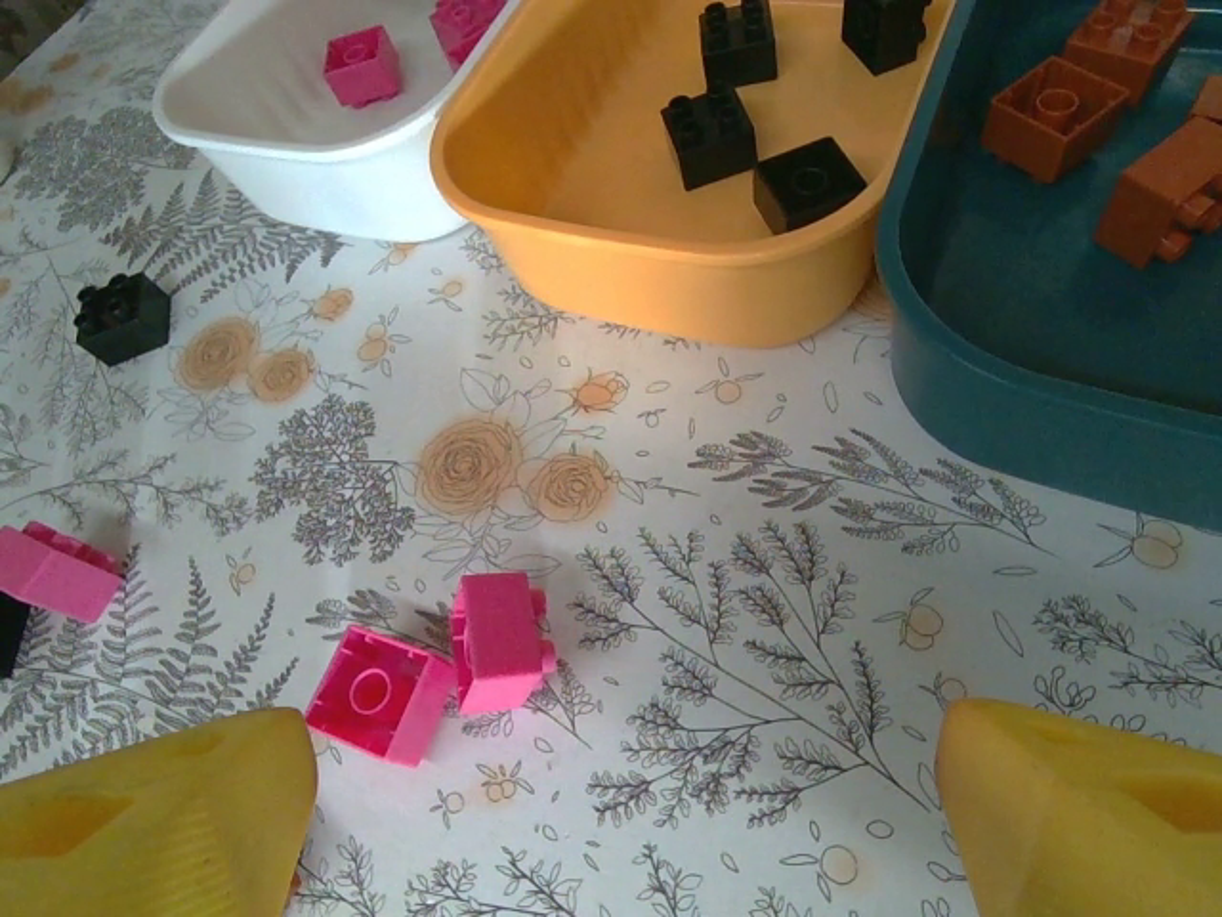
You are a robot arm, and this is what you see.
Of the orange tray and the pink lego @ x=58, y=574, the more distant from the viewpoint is the orange tray.
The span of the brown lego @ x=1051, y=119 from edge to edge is 0.038 m.
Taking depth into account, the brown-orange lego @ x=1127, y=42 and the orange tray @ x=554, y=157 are 0.220 m apart.
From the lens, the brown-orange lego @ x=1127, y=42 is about 0.267 m away.
